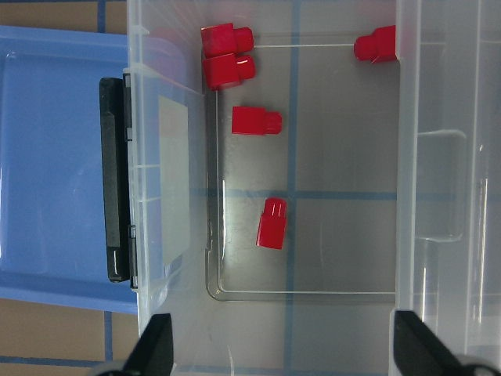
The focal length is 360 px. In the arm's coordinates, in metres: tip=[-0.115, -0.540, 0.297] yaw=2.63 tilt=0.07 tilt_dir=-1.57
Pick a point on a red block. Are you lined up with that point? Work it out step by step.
Red block: pixel (272, 223)
Where the gripper would land: (273, 228)
Offset right in the image ≈ -0.001 m
Offset up in the image ≈ 0.005 m
Image right, in the arm's axes = (cos(yaw), sin(yaw)) = (cos(2.63), sin(2.63)) = (-0.872, 0.490)
Image up, in the arm's axes = (-sin(yaw), cos(yaw)) = (-0.490, -0.872)
Move = offset right × image right + offset up × image up = -0.001 × (-0.872, 0.490) + 0.005 × (-0.490, -0.872) = (-0.002, -0.005) m
New position = tip + move = (-0.115, -0.540) + (-0.002, -0.005) = (-0.117, -0.545) m
Length of the move = √((-0.002)² + (-0.005)²) = 0.005 m
Lined up (within 0.02 m)? 0.005 < 0.02, so yes
